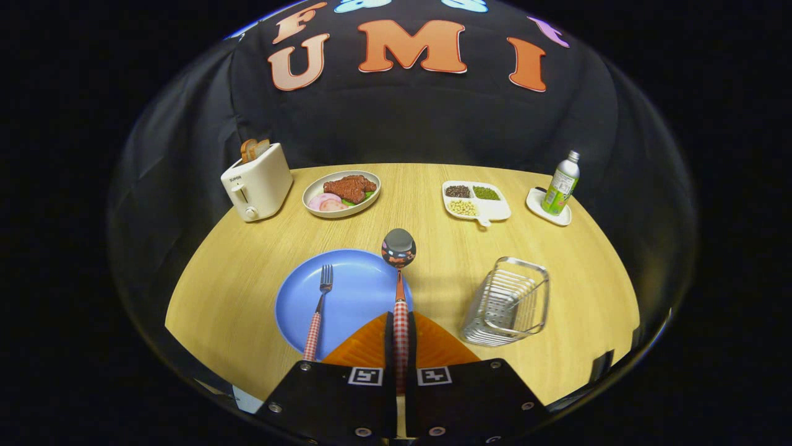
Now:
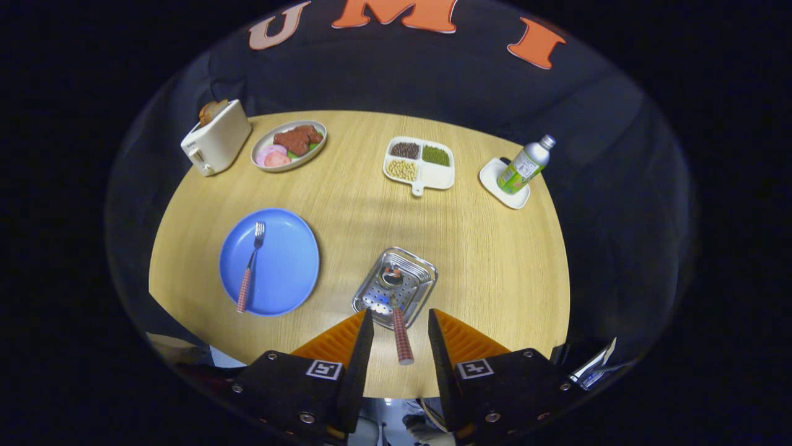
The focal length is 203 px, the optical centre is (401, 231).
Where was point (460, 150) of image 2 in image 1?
[502, 186]
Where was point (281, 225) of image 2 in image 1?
[352, 264]
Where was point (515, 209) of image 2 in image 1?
[564, 225]
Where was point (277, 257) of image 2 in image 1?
[350, 298]
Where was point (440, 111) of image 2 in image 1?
[469, 156]
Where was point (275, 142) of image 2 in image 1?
[325, 191]
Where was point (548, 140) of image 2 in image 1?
[573, 153]
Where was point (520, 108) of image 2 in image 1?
[533, 139]
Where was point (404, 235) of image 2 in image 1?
[485, 264]
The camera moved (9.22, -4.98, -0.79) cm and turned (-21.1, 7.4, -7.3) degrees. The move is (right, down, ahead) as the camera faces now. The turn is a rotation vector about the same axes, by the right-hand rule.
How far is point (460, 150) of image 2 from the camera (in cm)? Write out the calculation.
In image 1: (502, 186)
Lens distortion: too large to triangulate
Depth by eye ≈ 45.9 cm
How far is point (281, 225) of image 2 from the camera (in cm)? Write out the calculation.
In image 1: (352, 264)
Lens distortion: too large to triangulate
Depth by eye ≈ 31.3 cm
